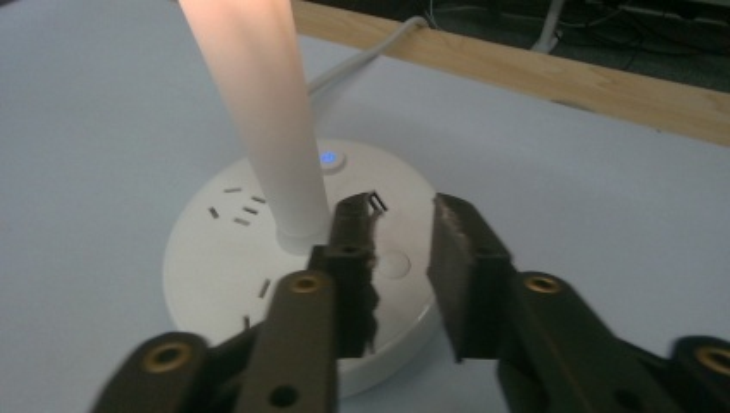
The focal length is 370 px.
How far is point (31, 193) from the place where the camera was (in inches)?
8.36

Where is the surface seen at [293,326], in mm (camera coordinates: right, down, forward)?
(-11, 20, 61)

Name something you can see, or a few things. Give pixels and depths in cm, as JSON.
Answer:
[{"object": "blue light", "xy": [329, 159], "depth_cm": 17.2}]

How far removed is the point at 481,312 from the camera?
0.077 m

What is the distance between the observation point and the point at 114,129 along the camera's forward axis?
9.73 inches

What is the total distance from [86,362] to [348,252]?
14.1 centimetres

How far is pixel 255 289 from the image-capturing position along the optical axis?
0.134 m

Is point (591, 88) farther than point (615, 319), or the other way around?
point (591, 88)

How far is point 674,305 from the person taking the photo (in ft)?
0.510

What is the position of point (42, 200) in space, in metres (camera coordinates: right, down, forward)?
(-0.181, -0.004, 0.209)

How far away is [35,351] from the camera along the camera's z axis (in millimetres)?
154

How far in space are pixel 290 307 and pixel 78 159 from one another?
0.237m

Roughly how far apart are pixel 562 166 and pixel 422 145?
0.079 meters

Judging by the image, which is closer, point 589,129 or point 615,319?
point 615,319

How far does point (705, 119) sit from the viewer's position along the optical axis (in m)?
0.258

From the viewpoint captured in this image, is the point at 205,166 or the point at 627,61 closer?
the point at 205,166

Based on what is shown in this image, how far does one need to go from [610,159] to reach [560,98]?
9.0cm

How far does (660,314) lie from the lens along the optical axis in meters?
0.154
